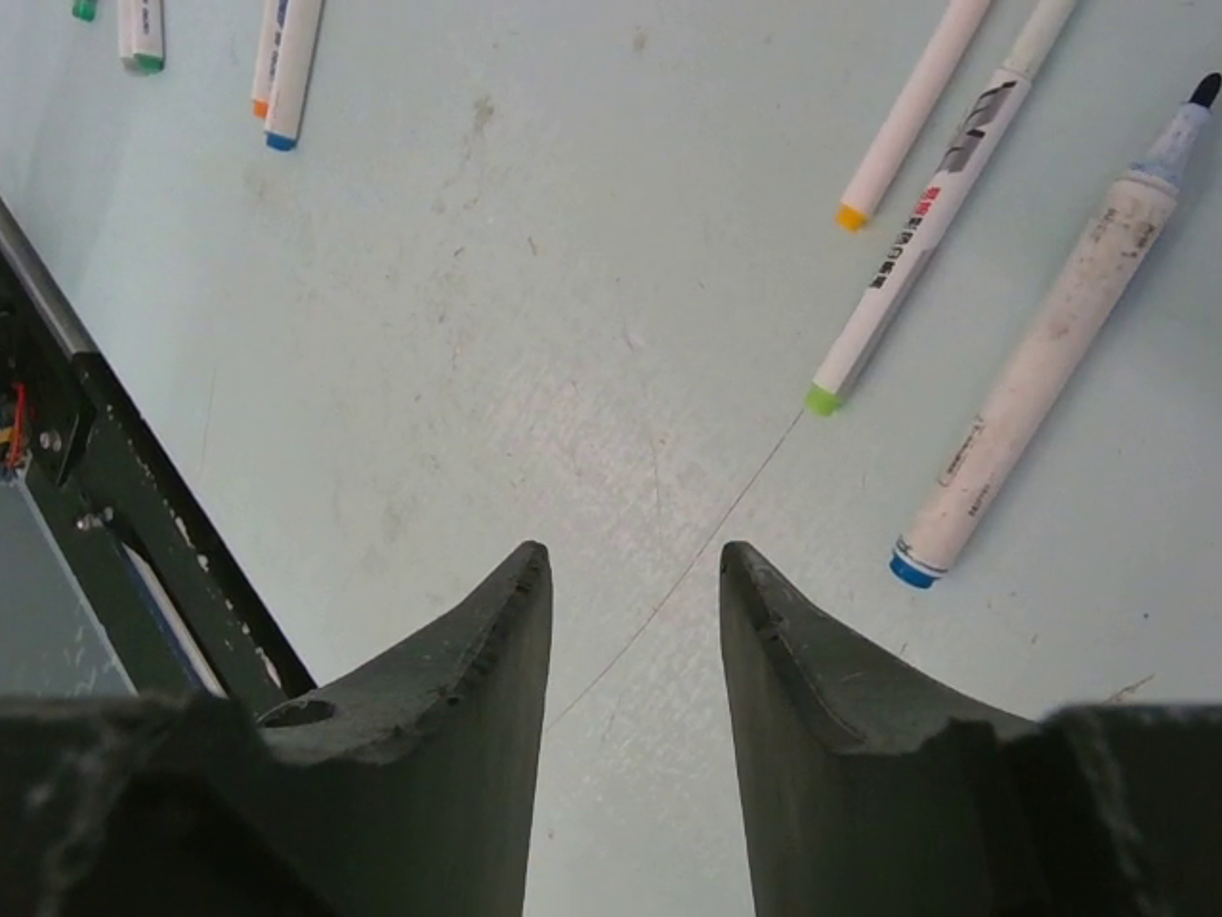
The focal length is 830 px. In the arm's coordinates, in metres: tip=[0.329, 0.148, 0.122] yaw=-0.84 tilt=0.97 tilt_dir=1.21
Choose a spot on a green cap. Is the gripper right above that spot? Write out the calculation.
Green cap: at (823, 402)
Going straight down, the gripper lands at: (850, 497)
Error right in the image ~ -0.006 m
Error up in the image ~ 0.028 m
Image right, in the arm's axes = (cos(yaw), sin(yaw)) = (cos(-0.84), sin(-0.84)) = (0.667, -0.745)
Image up, in the arm's axes = (-sin(yaw), cos(yaw)) = (0.745, 0.667)
Move = error right * image right + error up * image up = -0.006 * (0.667, -0.745) + 0.028 * (0.745, 0.667) = (0.017, 0.023) m
Target = tip + move = (0.329, 0.148) + (0.017, 0.023) = (0.346, 0.171) m
Distance to move = sqrt(0.017**2 + 0.023**2) = 0.029 m
Lined up (within 0.02 m)? 0.029 >= 0.02, so no
